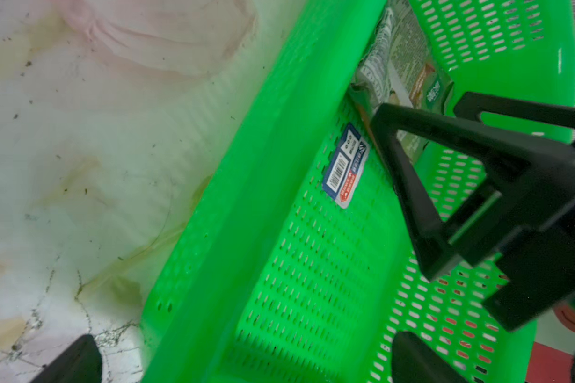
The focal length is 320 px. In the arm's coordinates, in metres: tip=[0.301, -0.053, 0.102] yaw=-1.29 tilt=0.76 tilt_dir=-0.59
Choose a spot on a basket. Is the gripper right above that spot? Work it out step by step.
Basket: at (287, 290)
Spot straight below the gripper: (155, 279)
Gap right in the picture ~ 0.094 m
Gap up in the picture ~ -0.026 m
Picture right, in the arm's axes = (cos(yaw), sin(yaw)) = (cos(-1.29), sin(-1.29)) = (0.277, -0.961)
Picture up, in the arm's axes = (-sin(yaw), cos(yaw)) = (0.961, 0.277)
Move = gap right * picture right + gap up * picture up = 0.094 * (0.277, -0.961) + (-0.026) * (0.961, 0.277) = (0.001, -0.098) m
Target = tip + move = (0.301, -0.053) + (0.001, -0.098) = (0.302, -0.151) m
Distance to move = sqrt(0.001**2 + (-0.098)**2) = 0.098 m
Lined up (within 0.02 m)? 0.098 >= 0.02, so no
